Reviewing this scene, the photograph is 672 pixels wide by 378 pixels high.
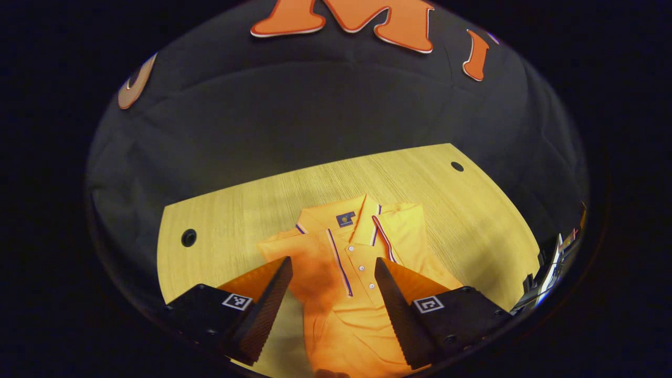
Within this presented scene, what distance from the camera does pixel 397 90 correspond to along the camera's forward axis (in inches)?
12.56

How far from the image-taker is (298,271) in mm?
265

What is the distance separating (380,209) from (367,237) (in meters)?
0.084

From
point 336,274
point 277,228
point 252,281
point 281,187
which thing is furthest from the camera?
point 281,187

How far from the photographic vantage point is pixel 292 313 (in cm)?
21.1

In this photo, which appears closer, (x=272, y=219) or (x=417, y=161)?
(x=272, y=219)

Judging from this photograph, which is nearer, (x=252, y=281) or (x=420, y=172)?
(x=252, y=281)

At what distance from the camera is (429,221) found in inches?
13.39

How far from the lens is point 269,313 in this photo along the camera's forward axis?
7.3cm

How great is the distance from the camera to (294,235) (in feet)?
1.056

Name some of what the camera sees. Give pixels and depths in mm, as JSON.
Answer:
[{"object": "table", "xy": [220, 215], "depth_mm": 345}]

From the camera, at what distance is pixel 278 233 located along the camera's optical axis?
32.4cm

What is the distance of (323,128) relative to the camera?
0.368 m

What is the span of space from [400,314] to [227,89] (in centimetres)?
38.6

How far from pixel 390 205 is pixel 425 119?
1.126ft

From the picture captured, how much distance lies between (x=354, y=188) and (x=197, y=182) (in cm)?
41.4

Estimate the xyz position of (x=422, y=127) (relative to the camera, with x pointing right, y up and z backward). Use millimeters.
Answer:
(288, 246, -471)

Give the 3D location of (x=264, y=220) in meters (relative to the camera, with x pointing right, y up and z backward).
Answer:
(-0.159, -0.070, -0.347)
